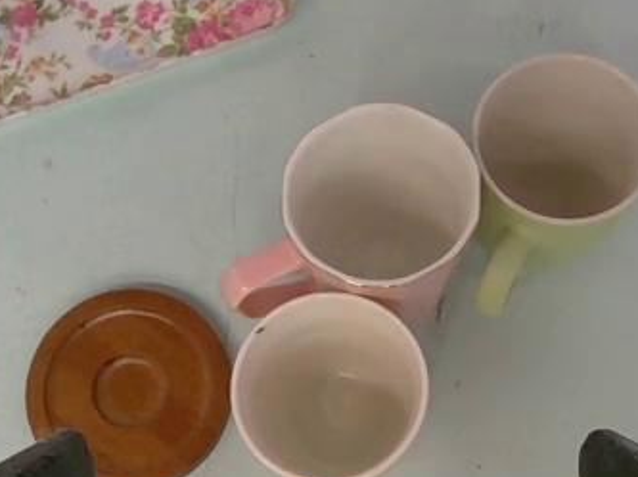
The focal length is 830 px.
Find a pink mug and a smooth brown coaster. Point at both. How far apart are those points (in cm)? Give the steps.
Pink mug: pixel (380, 175), depth ≈ 37.9 cm
Smooth brown coaster: pixel (133, 366), depth ≈ 44.1 cm
Offset across the image ≈ 15.7 cm
Depth offset = 44.1 - 37.9 = 6.2 cm
Distance = √(offset across the image² + depth offset²) = √(15.7² + 6.2²) = 16.9 cm
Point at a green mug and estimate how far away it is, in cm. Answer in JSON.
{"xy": [568, 127], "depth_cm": 39.0}
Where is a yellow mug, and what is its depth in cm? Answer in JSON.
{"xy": [330, 372], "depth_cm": 41.2}
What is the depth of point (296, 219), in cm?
34.9
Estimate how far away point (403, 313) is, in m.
0.37
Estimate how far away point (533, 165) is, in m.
0.41
